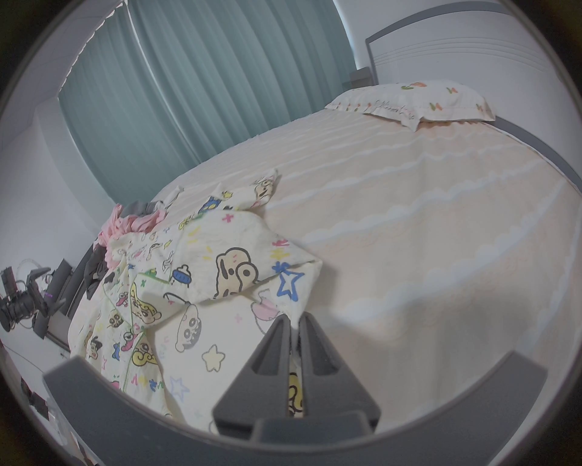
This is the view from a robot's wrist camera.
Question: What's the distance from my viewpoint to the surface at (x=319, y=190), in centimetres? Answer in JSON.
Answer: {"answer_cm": 20.1}

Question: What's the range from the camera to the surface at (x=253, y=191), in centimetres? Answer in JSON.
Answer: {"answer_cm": 24.1}

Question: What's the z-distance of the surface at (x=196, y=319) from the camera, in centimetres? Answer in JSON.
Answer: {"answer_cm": 11.9}

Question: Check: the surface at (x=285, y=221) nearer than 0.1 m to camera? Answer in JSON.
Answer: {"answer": false}

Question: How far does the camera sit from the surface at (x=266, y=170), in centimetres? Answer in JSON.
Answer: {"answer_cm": 33.2}

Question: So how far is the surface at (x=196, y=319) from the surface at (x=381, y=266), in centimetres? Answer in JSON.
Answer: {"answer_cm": 16.2}

